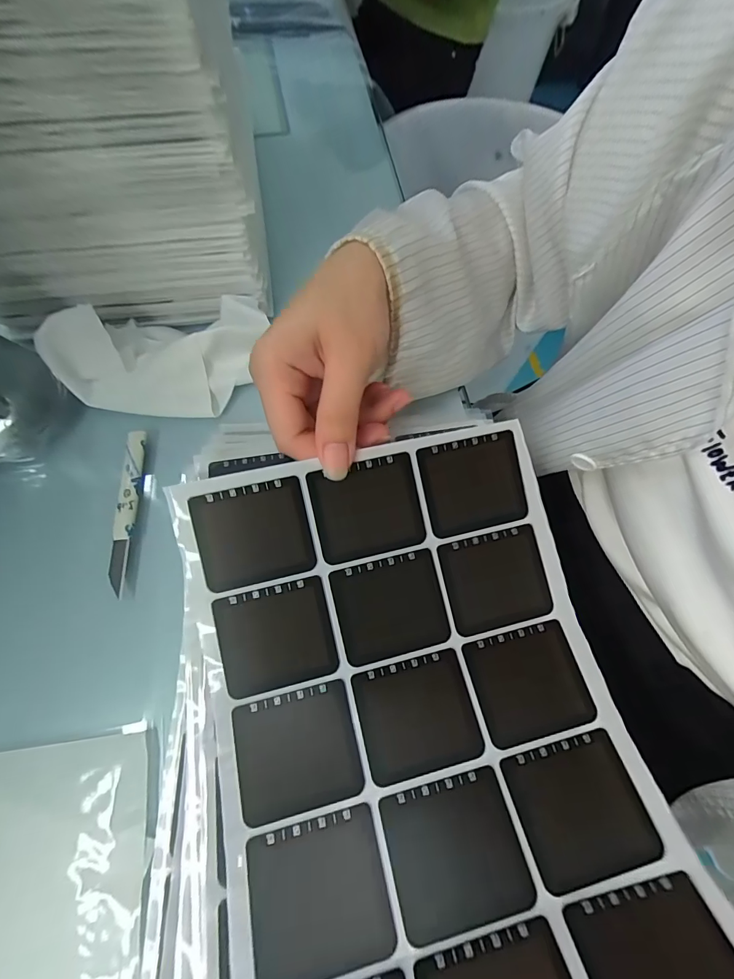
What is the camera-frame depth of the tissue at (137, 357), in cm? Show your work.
Opposite edges: (33, 340), (269, 326)
Physical span across the view ≈ 16.0 cm
Apparent span = √((269 − 33)² + (340 − 326)²) = 236 px
Focal length ≈ 420 px
Distance = focal length × physical span ÷ apparent span = 420 × 16.0 ÷ 236 = 28.5 cm
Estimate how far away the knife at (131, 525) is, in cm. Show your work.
Opposite edges: (139, 430), (118, 599)
Physical span across the view ≈ 10.4 cm
Apparent span = √((139 − 118)² + (599 − 430)²) = 170 px
Distance = focal length × physical span ÷ apparent span = 420 × 10.4 ÷ 170 = 25.7 cm
